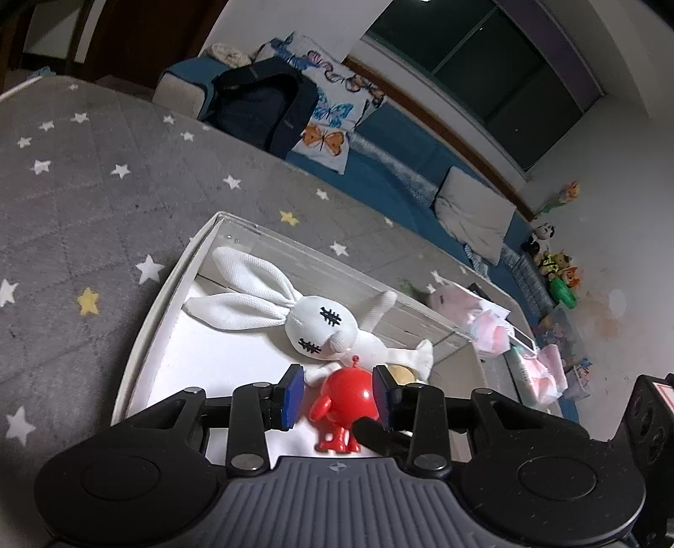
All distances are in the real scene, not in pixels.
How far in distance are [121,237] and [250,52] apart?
5.686 feet

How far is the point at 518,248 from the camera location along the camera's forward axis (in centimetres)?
220.0

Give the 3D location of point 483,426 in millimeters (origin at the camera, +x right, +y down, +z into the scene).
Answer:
(40, 36, 75)

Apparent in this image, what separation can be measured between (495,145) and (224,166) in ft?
8.775

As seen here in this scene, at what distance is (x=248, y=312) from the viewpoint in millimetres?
227

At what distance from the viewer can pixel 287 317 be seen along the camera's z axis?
23.7cm

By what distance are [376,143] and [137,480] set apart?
1862 millimetres

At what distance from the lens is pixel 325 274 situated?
0.250m

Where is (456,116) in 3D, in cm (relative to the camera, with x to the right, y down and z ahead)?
(92.3, -142.9, 206.0)

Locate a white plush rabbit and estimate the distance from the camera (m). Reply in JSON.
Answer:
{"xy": [312, 321], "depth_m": 0.233}

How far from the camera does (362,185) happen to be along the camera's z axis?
1455 mm

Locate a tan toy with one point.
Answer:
(400,373)

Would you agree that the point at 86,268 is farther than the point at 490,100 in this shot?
No

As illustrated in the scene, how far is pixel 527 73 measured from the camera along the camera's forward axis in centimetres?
184.3

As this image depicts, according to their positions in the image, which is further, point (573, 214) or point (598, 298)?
point (573, 214)

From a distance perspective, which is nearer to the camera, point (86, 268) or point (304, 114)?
point (86, 268)

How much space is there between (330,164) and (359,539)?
1.459 metres

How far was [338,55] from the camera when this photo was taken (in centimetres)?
139.9

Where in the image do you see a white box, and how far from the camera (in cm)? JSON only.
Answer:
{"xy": [168, 295], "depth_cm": 15.2}

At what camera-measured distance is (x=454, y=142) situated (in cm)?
200.4
